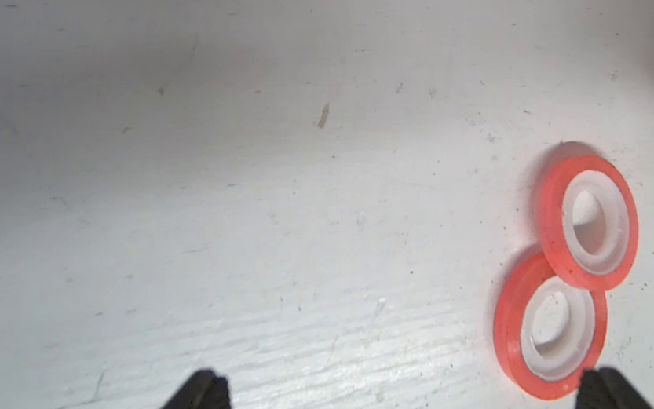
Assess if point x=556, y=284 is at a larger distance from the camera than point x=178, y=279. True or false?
True

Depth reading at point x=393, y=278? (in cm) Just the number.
19.9

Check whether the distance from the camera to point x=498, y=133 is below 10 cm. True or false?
False

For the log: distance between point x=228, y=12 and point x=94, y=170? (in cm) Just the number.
5.8

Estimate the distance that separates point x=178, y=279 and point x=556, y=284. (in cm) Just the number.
14.4

